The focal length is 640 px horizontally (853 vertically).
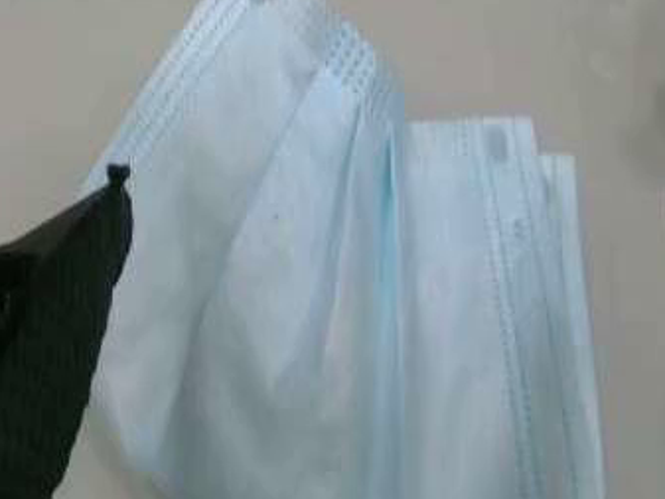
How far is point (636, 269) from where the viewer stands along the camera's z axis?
0.574ft

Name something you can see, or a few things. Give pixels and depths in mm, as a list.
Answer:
- pale-blue face mask (369,367): 152 mm

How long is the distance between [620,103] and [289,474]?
0.140 metres

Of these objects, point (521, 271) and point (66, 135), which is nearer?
point (521, 271)

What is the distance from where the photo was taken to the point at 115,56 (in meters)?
0.216

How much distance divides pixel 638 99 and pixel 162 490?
0.168 metres

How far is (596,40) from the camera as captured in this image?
0.218 metres

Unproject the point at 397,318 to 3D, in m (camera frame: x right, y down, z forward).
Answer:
(0.016, 0.013, 0.158)

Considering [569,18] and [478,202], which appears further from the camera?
[569,18]

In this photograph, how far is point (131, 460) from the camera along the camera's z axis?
0.149 m

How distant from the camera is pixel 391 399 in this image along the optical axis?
0.151 metres

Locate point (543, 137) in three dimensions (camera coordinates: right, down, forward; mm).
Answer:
(66, -26, 198)

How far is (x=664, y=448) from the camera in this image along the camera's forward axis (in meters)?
0.152

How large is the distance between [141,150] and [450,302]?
3.24 inches

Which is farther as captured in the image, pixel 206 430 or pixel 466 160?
pixel 466 160

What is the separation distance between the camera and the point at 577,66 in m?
0.212

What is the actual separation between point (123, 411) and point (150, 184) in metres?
0.041

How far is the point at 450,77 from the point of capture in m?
0.210
